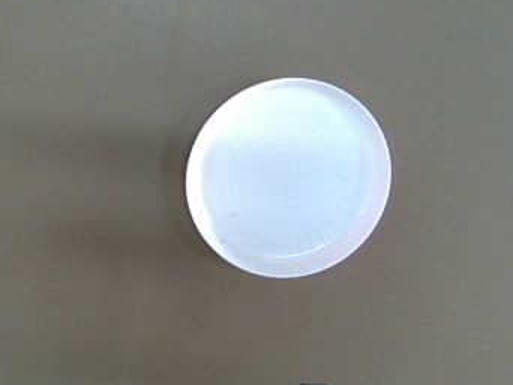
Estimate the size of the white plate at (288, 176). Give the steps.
Actual span ≈ 18.8 cm
Opposite edges: (185, 178), (390, 178)
Span in the image = 390 − 185 = 205 px
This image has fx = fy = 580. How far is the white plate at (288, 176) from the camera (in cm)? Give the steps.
Depth = focal length × actual span / span in the image = 580 × 18.8 / 205 = 53.2 cm
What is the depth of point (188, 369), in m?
0.589
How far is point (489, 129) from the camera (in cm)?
53.2
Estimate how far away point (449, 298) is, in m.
0.574
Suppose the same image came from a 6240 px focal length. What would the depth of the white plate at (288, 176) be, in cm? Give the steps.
Depth = focal length × actual span / span in the image = 6240 × 18.8 / 205 = 572.3 cm
